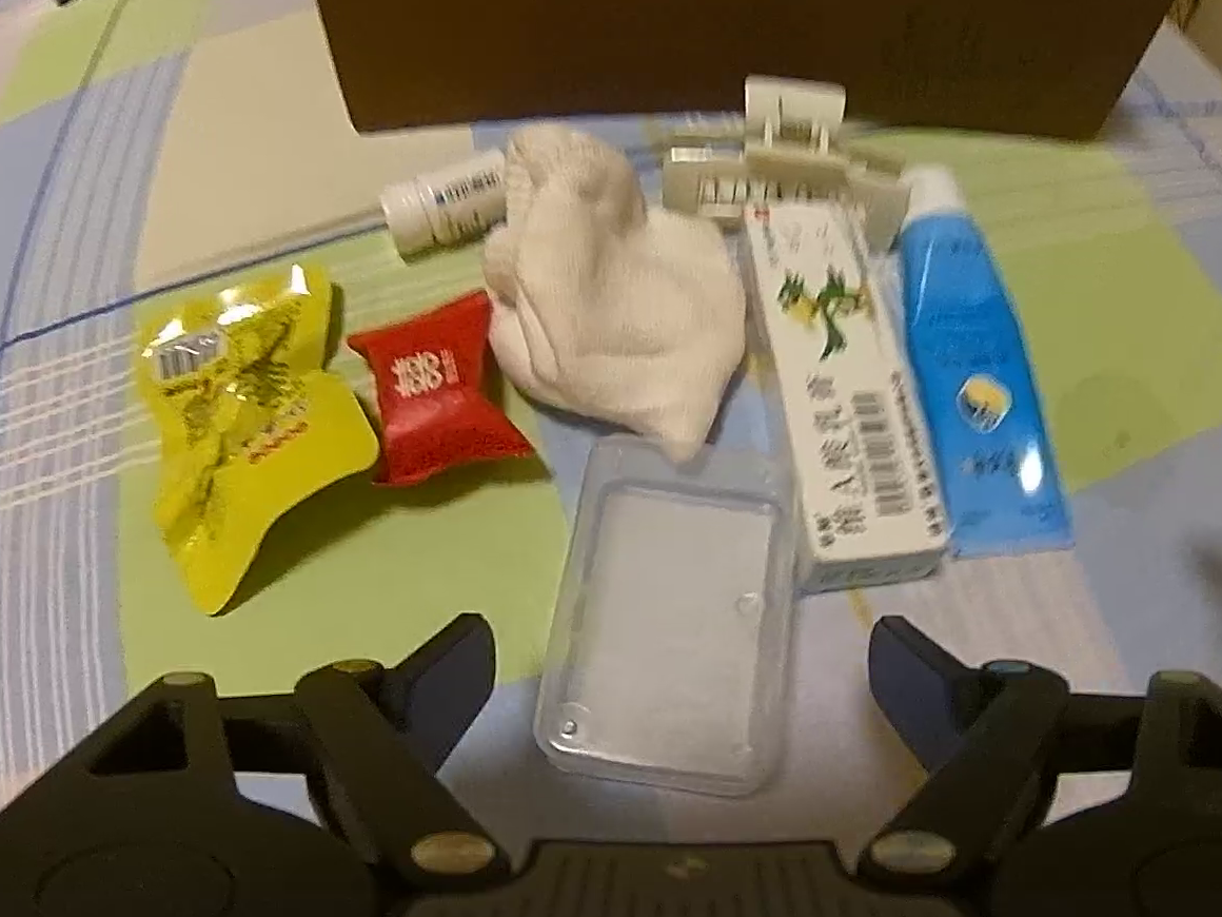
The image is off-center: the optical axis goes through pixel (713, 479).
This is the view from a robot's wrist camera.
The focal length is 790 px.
- Estimate the offset from the camera to the small white bottle in inches, expressed along x right, y down, z forward.
= (-3.3, -3.2, 9.9)
- Where is the yellow snack pouch located with respect to the camera? Answer as x, y, z in inches, with axes x right, y down, z forward.
= (-5.2, -0.2, 8.2)
- how far is the pale plastic clip from the camera along each axis (x right, y down, z forward)? give three numbers in inches.
= (1.2, -3.6, 9.9)
- x, y, z in inches of the barcode relative to the camera (x right, y down, z forward)?
= (2.2, 0.2, 8.3)
- Identify the red candy packet and give its position relative to the camera as x, y, z in inches, using the axes x right, y down, z forward.
= (-2.7, -0.5, 8.4)
